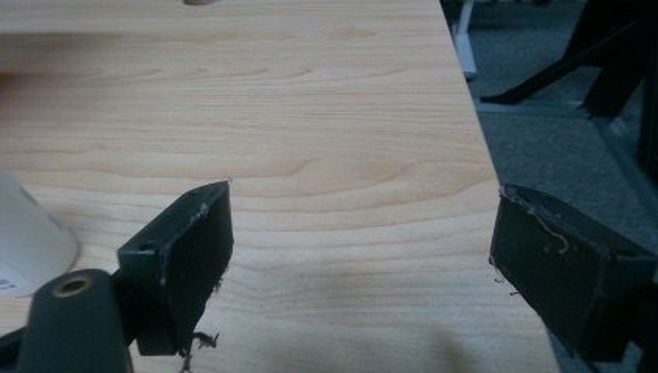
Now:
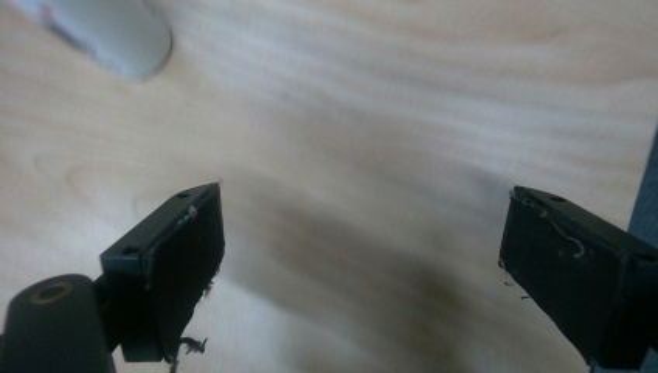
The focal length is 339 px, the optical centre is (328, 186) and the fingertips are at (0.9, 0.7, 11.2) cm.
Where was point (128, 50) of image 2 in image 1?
[30, 261]
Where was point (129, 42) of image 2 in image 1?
[32, 253]
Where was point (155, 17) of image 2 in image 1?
[63, 233]
